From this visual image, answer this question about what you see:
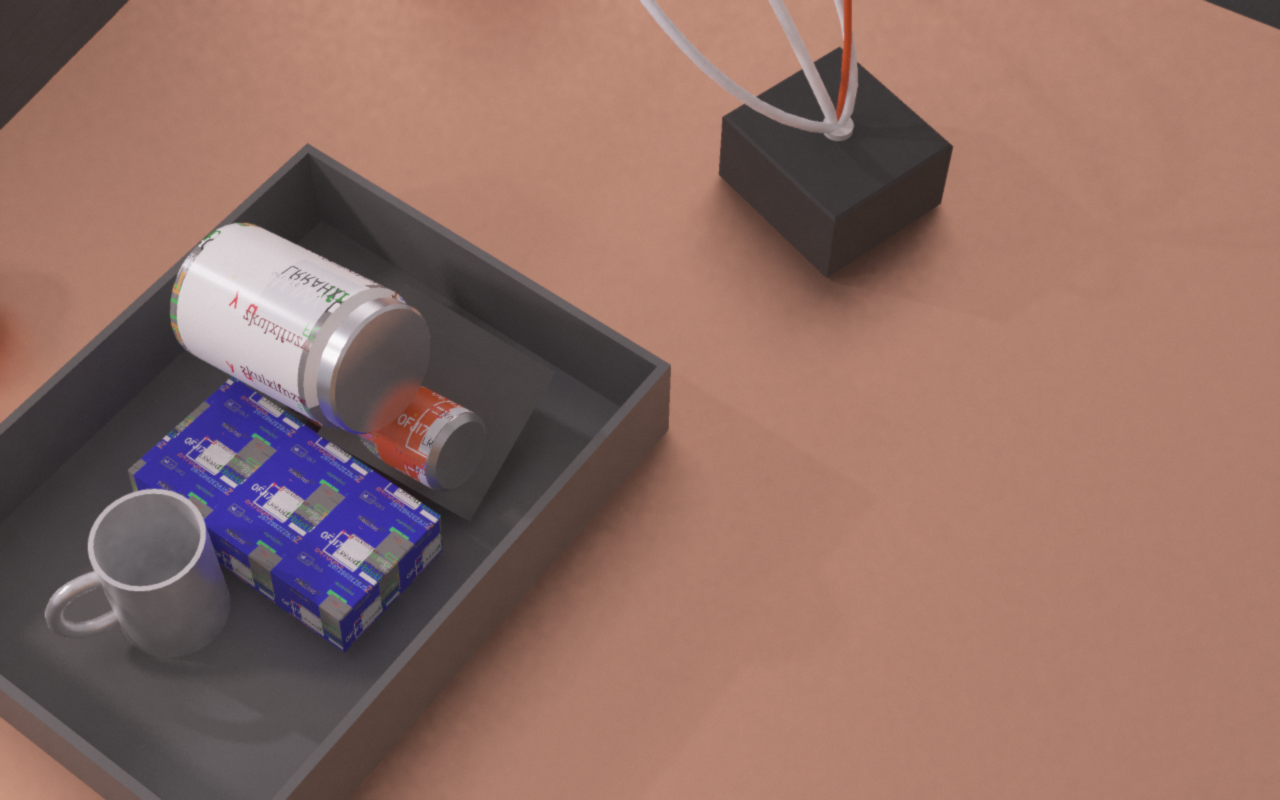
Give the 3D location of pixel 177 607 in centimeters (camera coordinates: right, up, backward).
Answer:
(-26.8, -12.0, -113.9)

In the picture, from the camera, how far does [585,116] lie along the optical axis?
56.26 inches

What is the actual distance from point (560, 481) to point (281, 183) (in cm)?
30.0

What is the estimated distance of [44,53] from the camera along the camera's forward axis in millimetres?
1929

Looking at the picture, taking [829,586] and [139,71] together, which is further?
[139,71]

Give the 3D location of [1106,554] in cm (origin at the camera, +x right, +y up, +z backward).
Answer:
(29.2, -9.7, -123.3)

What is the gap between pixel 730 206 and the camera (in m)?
1.384

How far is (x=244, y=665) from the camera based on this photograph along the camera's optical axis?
1183 millimetres

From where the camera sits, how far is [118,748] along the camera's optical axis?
3.782ft

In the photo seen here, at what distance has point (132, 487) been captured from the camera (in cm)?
122.0

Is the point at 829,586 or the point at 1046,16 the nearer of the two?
the point at 829,586

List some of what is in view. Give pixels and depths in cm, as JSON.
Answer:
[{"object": "jar", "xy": [300, 328], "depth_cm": 113.7}]

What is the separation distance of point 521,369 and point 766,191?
23.1 centimetres

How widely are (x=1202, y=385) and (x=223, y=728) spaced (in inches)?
26.23

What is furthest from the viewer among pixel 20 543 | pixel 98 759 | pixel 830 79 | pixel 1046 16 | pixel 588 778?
pixel 1046 16

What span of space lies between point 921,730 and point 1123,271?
38.0 cm

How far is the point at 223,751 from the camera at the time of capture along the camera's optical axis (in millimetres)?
1152

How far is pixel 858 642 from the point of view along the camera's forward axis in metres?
1.198
